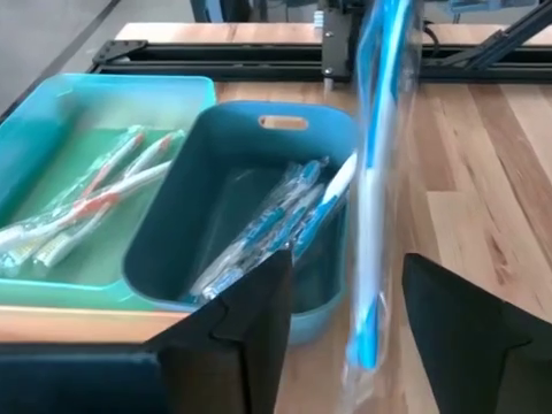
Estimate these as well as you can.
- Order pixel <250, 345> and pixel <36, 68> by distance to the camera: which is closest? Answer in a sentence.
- Between pixel <250, 345> and pixel <36, 68>, the lens is nearest to pixel <250, 345>.
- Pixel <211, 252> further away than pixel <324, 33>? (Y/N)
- N
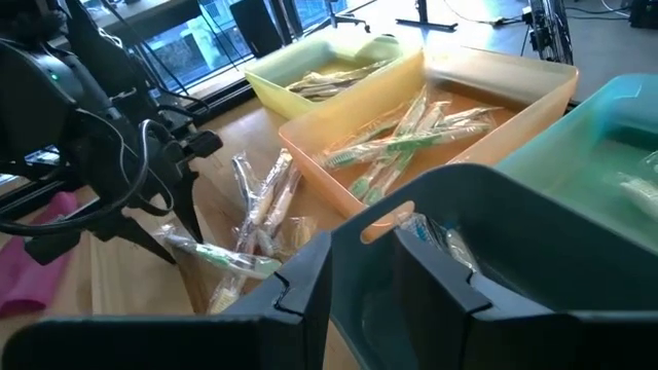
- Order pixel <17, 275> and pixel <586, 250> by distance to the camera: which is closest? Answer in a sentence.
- Between pixel <17, 275> and pixel <586, 250>, the lens is nearest to pixel <586, 250>.
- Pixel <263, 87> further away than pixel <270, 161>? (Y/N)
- Y
